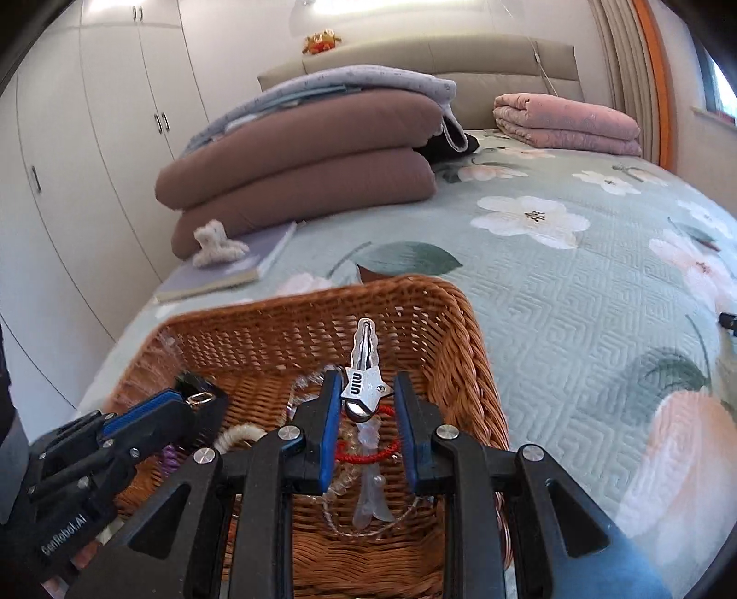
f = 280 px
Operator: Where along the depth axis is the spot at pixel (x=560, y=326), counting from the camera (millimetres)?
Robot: 204 millimetres, roughly.
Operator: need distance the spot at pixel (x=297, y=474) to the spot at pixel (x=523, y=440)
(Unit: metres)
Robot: Close to 0.147 metres.
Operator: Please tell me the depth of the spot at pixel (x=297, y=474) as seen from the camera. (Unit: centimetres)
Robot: It's 6.6 centimetres away.
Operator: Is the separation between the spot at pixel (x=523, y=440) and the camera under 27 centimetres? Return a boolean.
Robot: True
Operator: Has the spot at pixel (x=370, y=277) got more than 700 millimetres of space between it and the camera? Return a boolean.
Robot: False
